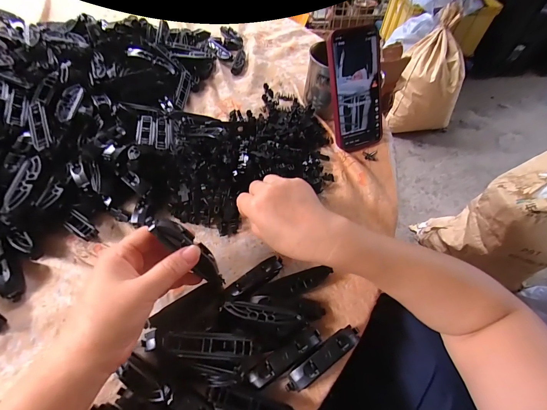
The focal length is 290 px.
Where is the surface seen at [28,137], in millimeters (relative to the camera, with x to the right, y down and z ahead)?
(-280, -77, 326)

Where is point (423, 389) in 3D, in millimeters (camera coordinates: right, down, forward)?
(163, 201, 312)

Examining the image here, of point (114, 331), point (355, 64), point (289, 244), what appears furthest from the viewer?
point (355, 64)

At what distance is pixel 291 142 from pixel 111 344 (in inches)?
12.39

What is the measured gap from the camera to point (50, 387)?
0.577ft

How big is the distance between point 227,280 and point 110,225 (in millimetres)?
153

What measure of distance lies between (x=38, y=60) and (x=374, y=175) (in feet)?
1.56

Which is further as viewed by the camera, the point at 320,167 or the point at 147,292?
the point at 320,167

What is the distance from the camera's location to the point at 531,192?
762 millimetres

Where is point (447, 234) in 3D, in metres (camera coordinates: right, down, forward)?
(0.614, 0.104, 1.011)

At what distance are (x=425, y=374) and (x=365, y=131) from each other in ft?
1.04

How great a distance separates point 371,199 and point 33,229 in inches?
15.40

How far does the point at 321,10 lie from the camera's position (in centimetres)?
179.7

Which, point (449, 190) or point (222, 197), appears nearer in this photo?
point (222, 197)

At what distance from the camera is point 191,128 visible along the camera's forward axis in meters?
0.39

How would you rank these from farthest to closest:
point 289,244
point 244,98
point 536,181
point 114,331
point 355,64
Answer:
point 536,181
point 244,98
point 355,64
point 289,244
point 114,331

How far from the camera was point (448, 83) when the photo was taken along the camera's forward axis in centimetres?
111.7

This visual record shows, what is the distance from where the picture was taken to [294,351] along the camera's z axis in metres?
0.26

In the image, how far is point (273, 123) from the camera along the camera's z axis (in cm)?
43.5

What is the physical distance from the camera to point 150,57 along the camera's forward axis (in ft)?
1.50

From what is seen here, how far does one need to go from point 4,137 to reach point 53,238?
12.6 centimetres

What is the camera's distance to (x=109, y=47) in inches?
17.97

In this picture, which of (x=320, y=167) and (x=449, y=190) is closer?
(x=320, y=167)
